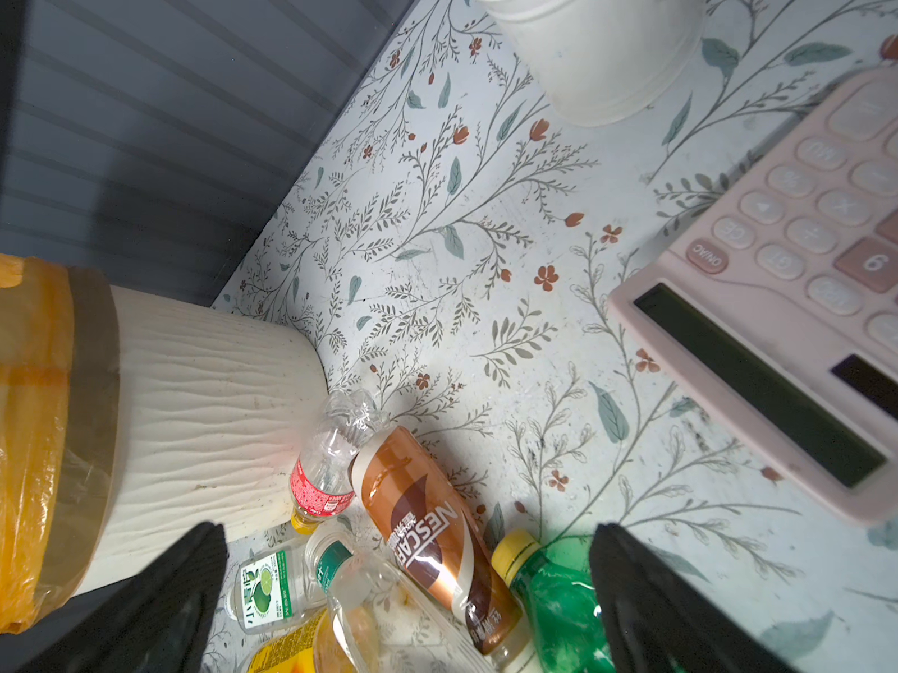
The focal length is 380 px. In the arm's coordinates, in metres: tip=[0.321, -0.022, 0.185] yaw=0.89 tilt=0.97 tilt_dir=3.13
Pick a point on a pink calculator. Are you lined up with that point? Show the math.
Pink calculator: pixel (823, 303)
Spot straight below the gripper: (605, 475)
Gap right in the picture ≈ 0.098 m
Gap up in the picture ≈ 0.071 m
Picture right, in the arm's axes = (cos(yaw), sin(yaw)) = (cos(0.89), sin(0.89)) = (0.629, 0.777)
Picture up, in the arm's axes = (-sin(yaw), cos(yaw)) = (-0.777, 0.629)
Move = gap right × picture right + gap up × picture up = 0.098 × (0.629, 0.777) + 0.071 × (-0.777, 0.629) = (0.006, 0.121) m
New position = tip + move = (0.321, -0.022) + (0.006, 0.121) = (0.327, 0.099) m
Distance to move = √(0.006² + 0.121²) = 0.121 m
Lined up (within 0.02 m)? 0.121 ≥ 0.02, so no
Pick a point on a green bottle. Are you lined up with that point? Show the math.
Green bottle: pixel (560, 600)
Spot straight below the gripper: (605, 475)
Gap right in the picture ≈ -0.024 m
Gap up in the picture ≈ -0.062 m
Picture right, in the arm's axes = (cos(yaw), sin(yaw)) = (cos(0.89), sin(0.89)) = (0.629, 0.777)
Picture up, in the arm's axes = (-sin(yaw), cos(yaw)) = (-0.777, 0.629)
Move = gap right × picture right + gap up × picture up = -0.024 × (0.629, 0.777) + (-0.062) × (-0.777, 0.629) = (0.033, -0.058) m
New position = tip + move = (0.321, -0.022) + (0.033, -0.058) = (0.354, -0.080) m
Distance to move = √(0.033² + (-0.058)²) = 0.067 m
Lined up (within 0.02 m)? 0.067 ≥ 0.02, so no
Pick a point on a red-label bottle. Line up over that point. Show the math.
Red-label bottle: pixel (323, 471)
Spot straight below the gripper: (605, 475)
Gap right in the picture ≈ -0.198 m
Gap up in the picture ≈ -0.007 m
Picture right, in the arm's axes = (cos(yaw), sin(yaw)) = (cos(0.89), sin(0.89)) = (0.629, 0.777)
Picture up, in the arm's axes = (-sin(yaw), cos(yaw)) = (-0.777, 0.629)
Move = gap right × picture right + gap up × picture up = -0.198 × (0.629, 0.777) + (-0.007) × (-0.777, 0.629) = (-0.119, -0.158) m
New position = tip + move = (0.321, -0.022) + (-0.119, -0.158) = (0.202, -0.180) m
Distance to move = √((-0.119)² + (-0.158)²) = 0.198 m
Lined up before moving (within 0.02 m)? 0.198 ≥ 0.02, so no
